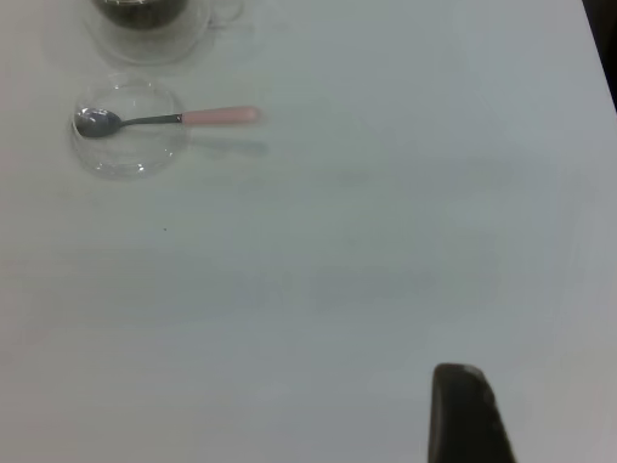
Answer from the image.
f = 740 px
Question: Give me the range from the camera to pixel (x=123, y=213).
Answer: 52.2cm from the camera.

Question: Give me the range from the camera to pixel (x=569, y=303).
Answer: 49.5cm from the camera.

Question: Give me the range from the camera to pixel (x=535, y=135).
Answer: 55.5cm from the camera.

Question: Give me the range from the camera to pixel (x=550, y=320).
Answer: 49.0cm from the camera.

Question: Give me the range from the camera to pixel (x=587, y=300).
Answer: 49.6cm from the camera.

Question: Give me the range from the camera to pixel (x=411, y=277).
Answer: 50.2cm from the camera.

